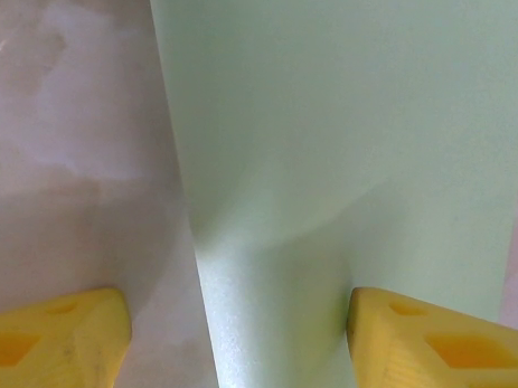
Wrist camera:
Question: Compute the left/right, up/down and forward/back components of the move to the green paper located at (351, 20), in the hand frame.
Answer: 23 millimeters to the right, 57 millimeters up and 17 millimeters forward.

